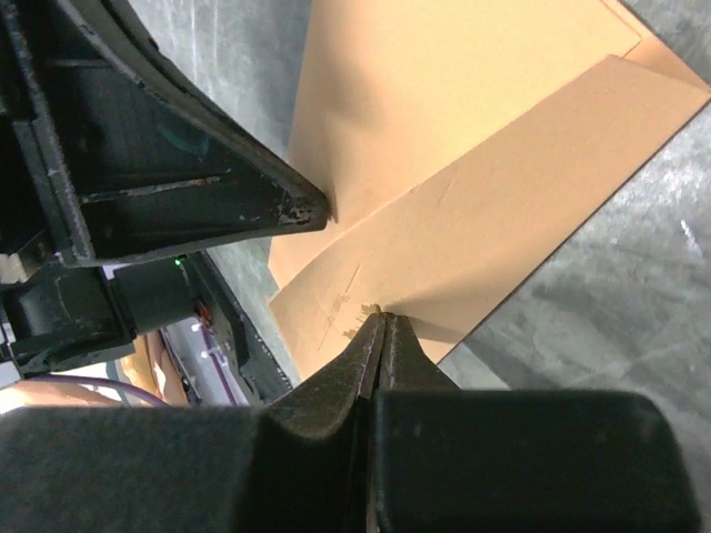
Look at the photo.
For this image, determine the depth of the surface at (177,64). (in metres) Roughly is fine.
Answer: Estimated at 0.32 metres.
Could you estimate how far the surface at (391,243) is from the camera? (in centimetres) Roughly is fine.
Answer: Depth: 14 centimetres.
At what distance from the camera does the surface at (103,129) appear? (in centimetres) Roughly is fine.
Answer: It's about 16 centimetres away.
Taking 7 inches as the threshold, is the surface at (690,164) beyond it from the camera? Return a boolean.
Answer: false
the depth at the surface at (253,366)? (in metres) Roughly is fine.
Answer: I'd estimate 0.40 metres.
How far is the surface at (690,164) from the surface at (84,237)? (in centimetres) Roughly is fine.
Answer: Roughly 17 centimetres.
